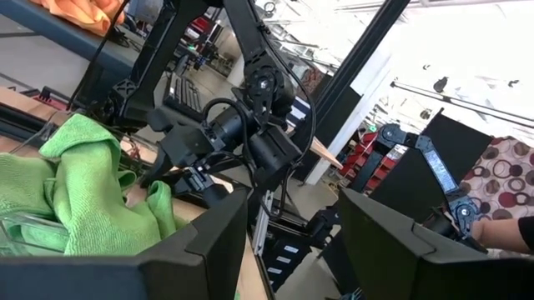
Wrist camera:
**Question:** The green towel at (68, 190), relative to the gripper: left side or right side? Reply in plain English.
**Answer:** Pretty sure it's left.

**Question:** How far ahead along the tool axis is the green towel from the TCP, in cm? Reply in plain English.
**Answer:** About 16.6 cm.

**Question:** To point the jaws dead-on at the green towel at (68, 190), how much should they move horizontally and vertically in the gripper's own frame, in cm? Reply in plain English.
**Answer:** Go 23.3 cm to the left and 8.5 cm down.

